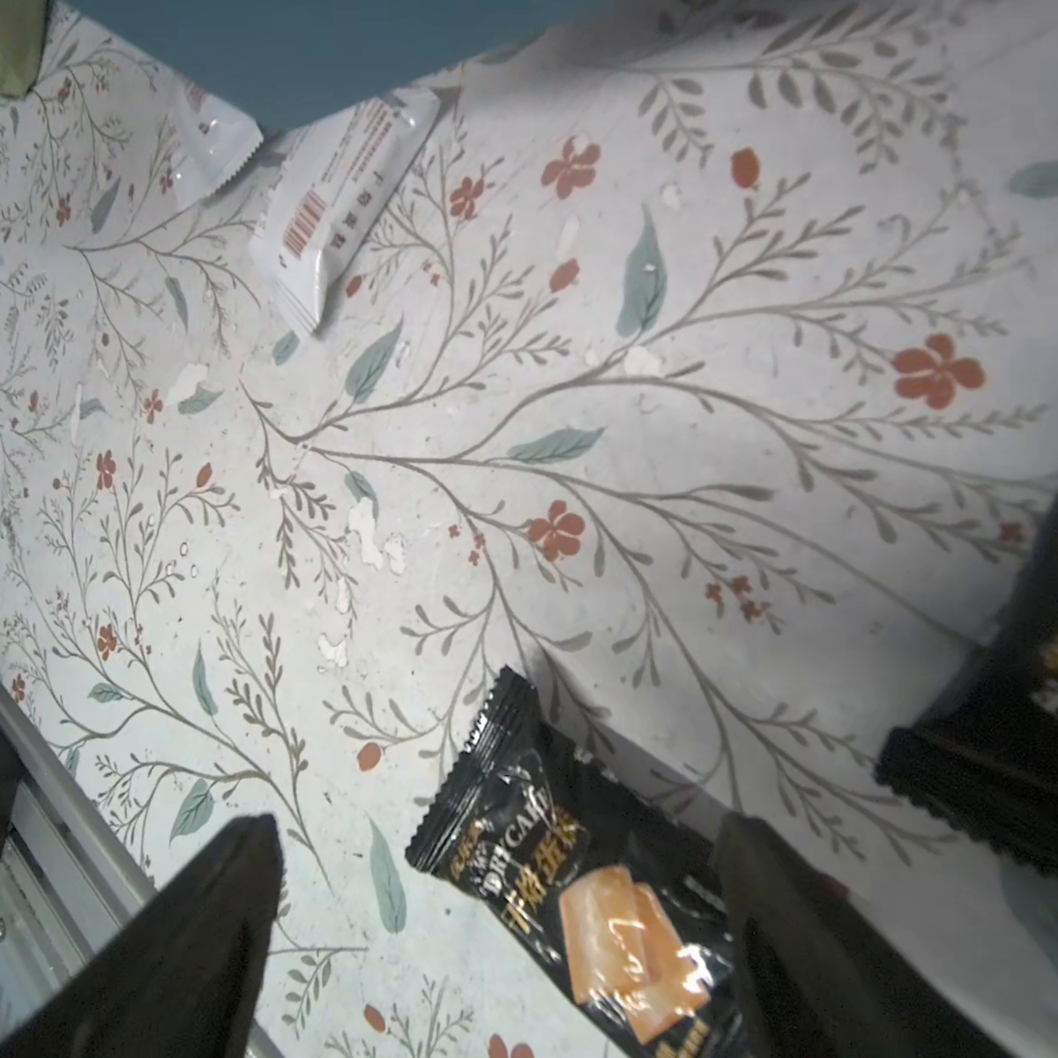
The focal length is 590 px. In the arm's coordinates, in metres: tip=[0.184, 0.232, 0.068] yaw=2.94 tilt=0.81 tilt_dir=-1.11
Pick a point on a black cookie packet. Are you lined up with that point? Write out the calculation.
Black cookie packet: pixel (593, 875)
Going straight down, the gripper lands at: (611, 785)
Offset right in the picture: about -0.003 m
Offset up in the picture: about -0.017 m
Picture right, in the arm's axes = (cos(yaw), sin(yaw)) = (cos(2.94), sin(2.94)) = (-0.980, 0.200)
Picture up, in the arm's axes = (-sin(yaw), cos(yaw)) = (-0.200, -0.980)
Move = offset right * picture right + offset up * picture up = -0.003 * (-0.980, 0.200) + (-0.017) * (-0.200, -0.980) = (0.006, 0.016) m
Goal = tip + move = (0.184, 0.232) + (0.006, 0.016) = (0.190, 0.248) m
Distance to move = sqrt(0.006^2 + 0.016^2) = 0.017 m
Lined up (within 0.02 m)? 0.017 < 0.02, so yes
